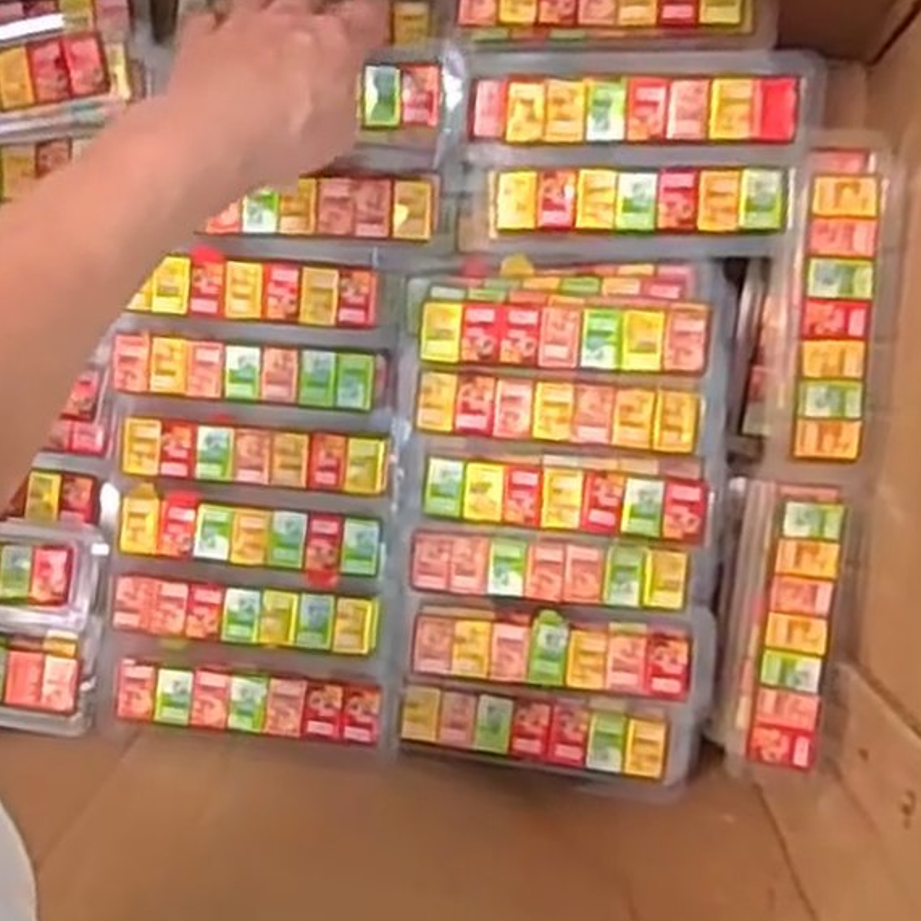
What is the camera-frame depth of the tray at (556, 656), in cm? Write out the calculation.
Edges: (410, 635), (703, 666)
True size across the view ≈ 13.3 cm
Apparent size = sqrt((703 - 410)^2 + (666 - 635)^2) = 295 px
Focal length ≈ 1240 px
Depth = focal length * true size / apparent size = 1240 * 13.3 / 295 = 55.9 cm
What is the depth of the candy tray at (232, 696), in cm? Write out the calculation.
Edges: (112, 689), (382, 716)
True size across the view ≈ 12.5 cm
Apparent size = sqrt((382 - 112)^2 + (716 - 689)^2) = 271 px
Depth = focal length * true size / apparent size = 1240 * 12.5 / 271 = 57.2 cm
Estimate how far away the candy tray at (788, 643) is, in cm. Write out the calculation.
Edges: (796, 483), (766, 769)
True size across the view ≈ 12.9 cm
Apparent size = sqrt((796 - 766)^2 + (769 - 483)^2) = 288 px
Depth = focal length * true size / apparent size = 1240 * 12.9 / 288 = 55.5 cm
